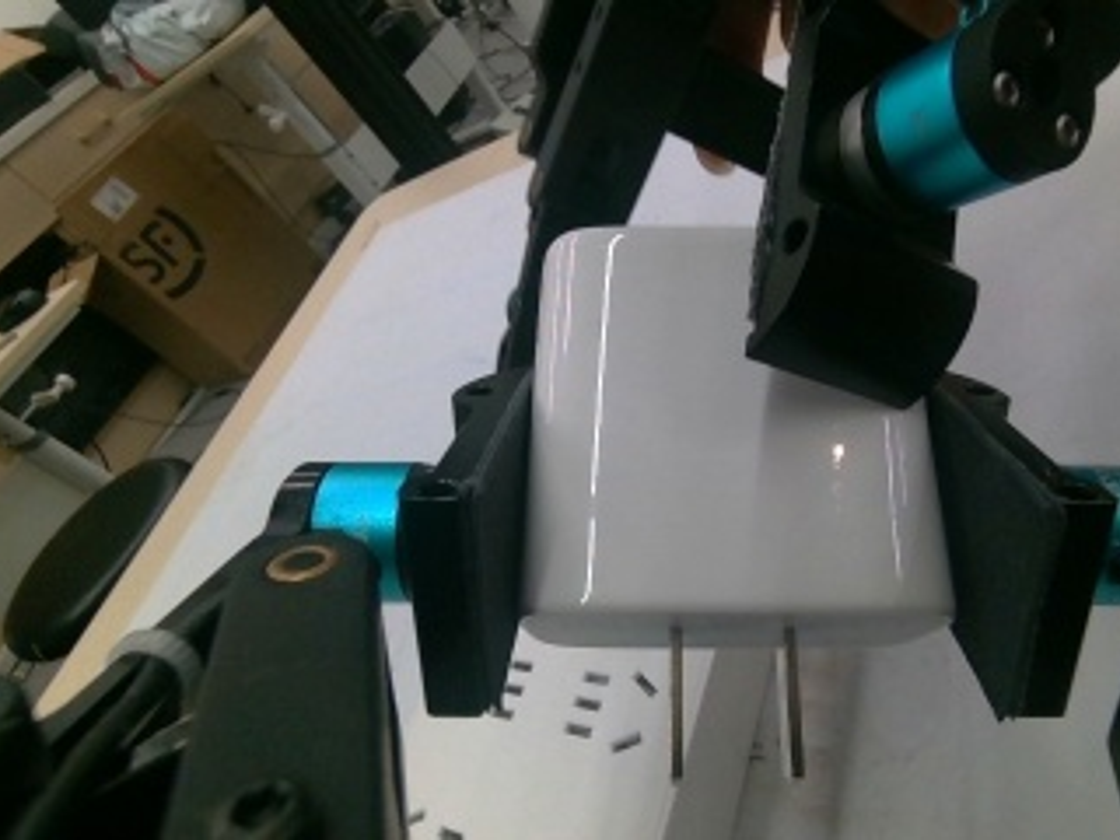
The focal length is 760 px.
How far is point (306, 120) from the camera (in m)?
2.091
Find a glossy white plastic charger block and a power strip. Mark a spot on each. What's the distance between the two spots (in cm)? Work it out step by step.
Glossy white plastic charger block: pixel (733, 516), depth ≈ 8.9 cm
Power strip: pixel (547, 768), depth ≈ 17.8 cm
Difference in the image plane ≈ 7.8 cm
Depth difference = 17.8 - 8.9 = 8.9 cm
Total distance = √(difference in the image plane² + depth difference²) = √(7.8² + 8.9²) = 11.8 cm
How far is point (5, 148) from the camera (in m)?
2.041
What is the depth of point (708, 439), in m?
0.092
